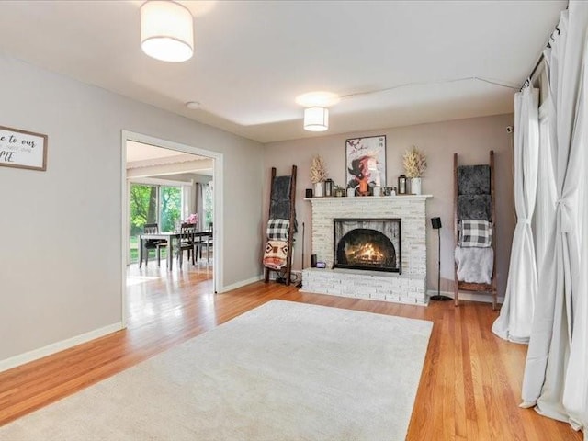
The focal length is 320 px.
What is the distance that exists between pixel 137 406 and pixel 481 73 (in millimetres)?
3866

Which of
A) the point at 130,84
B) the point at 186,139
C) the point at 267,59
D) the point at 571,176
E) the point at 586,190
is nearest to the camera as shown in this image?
the point at 586,190

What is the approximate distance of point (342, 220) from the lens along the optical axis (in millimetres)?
5301

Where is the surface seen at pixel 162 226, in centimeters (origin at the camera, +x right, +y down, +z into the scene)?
(-377, 17, 927)

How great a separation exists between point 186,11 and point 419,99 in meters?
2.75

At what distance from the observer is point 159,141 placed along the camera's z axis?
3936mm

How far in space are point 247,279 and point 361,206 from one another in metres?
2.31

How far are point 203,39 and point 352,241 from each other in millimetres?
3738

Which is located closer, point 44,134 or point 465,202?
point 44,134

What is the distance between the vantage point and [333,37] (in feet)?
7.77

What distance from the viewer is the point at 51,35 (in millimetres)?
2324

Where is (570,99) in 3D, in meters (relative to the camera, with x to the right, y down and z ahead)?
(1.61, -0.70, 1.89)

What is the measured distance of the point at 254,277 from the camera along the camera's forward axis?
19.0ft

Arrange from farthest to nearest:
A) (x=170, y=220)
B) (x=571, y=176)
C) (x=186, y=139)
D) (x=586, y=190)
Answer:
(x=170, y=220), (x=186, y=139), (x=571, y=176), (x=586, y=190)

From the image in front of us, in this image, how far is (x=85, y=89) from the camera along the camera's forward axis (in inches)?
125

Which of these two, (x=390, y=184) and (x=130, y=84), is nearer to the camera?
(x=130, y=84)

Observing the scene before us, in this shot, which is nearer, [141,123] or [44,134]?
[44,134]

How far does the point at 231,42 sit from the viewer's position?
2.44 m

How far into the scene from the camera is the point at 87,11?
2.04m

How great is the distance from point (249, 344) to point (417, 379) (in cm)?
146

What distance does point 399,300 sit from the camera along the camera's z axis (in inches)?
176

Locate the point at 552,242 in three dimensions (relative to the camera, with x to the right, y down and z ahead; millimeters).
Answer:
(1672, 140, 2096)

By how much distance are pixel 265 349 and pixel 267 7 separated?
2.63 metres
